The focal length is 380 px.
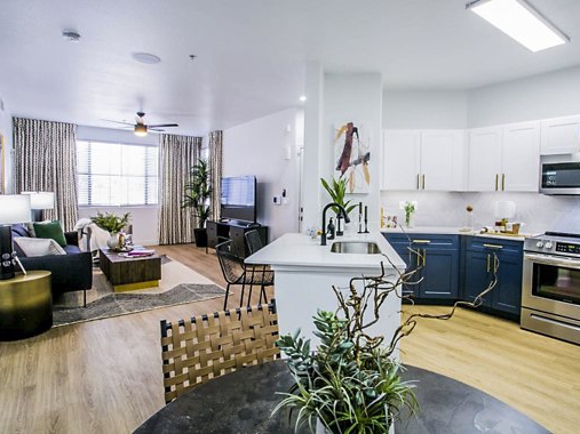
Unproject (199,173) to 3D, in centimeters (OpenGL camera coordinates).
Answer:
(-210, 103, -899)

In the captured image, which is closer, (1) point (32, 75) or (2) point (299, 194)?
(1) point (32, 75)

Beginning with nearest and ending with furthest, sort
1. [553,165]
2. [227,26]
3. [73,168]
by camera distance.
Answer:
1. [227,26]
2. [553,165]
3. [73,168]

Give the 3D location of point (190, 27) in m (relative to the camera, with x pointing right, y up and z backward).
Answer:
(-0.82, 1.57, -3.22)

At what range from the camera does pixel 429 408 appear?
105cm

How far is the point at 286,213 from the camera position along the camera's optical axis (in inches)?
255

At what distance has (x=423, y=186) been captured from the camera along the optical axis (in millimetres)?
4753

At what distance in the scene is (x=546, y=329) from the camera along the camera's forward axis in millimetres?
3575

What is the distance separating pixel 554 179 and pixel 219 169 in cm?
650

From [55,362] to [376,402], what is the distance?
10.2ft

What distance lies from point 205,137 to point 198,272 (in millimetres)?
4358

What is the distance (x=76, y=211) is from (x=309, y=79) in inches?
256

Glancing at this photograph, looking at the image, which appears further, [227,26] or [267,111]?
[267,111]

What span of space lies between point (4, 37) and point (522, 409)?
501cm

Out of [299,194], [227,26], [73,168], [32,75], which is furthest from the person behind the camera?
[73,168]

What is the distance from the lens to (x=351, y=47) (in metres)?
3.54

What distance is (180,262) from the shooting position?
710 cm

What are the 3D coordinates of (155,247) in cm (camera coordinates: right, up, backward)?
(-312, -70, -900)

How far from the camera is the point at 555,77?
159 inches

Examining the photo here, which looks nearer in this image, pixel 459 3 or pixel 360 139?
pixel 459 3

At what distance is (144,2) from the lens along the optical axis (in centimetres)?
278

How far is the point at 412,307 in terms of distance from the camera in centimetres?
445

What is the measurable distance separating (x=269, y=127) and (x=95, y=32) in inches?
150
